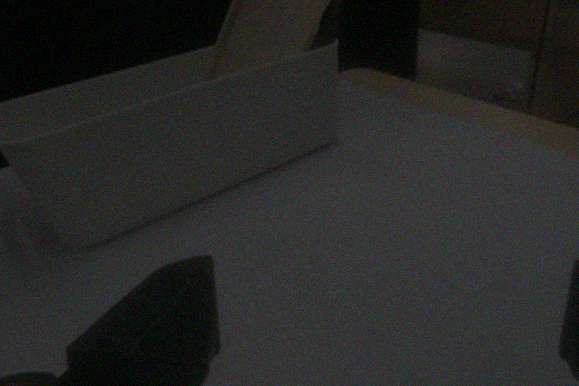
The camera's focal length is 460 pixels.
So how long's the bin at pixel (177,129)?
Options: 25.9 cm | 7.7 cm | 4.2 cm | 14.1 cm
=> 25.9 cm
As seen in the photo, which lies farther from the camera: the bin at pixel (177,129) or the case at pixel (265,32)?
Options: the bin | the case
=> the case
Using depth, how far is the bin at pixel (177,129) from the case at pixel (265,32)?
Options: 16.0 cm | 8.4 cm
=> 16.0 cm
